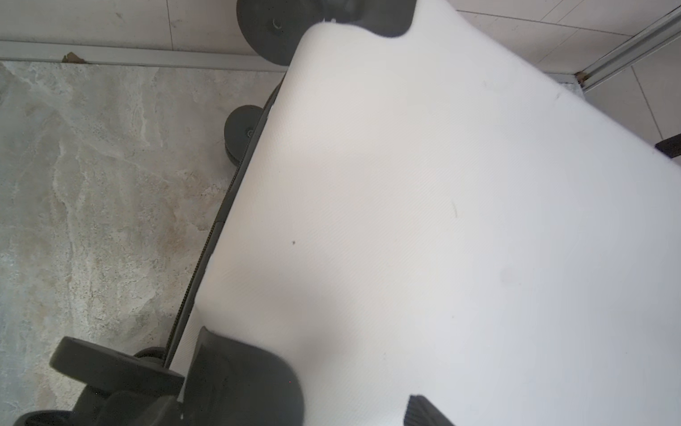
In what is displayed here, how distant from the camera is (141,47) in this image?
33.7 centimetres

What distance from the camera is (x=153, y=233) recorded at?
282mm

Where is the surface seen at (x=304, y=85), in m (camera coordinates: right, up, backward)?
(-0.019, 0.057, -0.146)

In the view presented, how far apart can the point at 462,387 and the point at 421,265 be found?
0.06m

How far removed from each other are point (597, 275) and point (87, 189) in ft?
1.34

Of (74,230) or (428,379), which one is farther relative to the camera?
(74,230)

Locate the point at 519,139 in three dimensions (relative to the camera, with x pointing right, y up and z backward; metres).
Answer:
(0.103, 0.040, -0.196)

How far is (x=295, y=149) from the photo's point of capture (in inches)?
5.34

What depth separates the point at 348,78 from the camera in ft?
0.51

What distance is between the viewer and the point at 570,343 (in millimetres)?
176

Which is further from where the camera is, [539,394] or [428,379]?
[539,394]

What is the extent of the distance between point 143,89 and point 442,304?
1.186 ft

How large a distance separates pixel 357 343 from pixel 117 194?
28.6 centimetres

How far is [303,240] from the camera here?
12.9 cm

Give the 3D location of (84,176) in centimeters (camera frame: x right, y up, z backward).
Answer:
(-25.7, 3.5, -26.9)

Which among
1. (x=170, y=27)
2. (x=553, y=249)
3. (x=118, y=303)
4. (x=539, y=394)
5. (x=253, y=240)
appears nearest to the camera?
(x=253, y=240)

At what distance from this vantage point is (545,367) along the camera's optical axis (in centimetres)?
16.5

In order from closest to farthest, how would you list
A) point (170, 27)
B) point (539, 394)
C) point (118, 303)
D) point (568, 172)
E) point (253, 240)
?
point (253, 240)
point (539, 394)
point (568, 172)
point (118, 303)
point (170, 27)

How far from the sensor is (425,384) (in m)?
0.14

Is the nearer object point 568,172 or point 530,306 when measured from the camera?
point 530,306

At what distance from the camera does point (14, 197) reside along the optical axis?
9.43 inches

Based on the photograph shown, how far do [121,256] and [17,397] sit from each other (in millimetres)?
131

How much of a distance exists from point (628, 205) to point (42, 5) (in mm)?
518
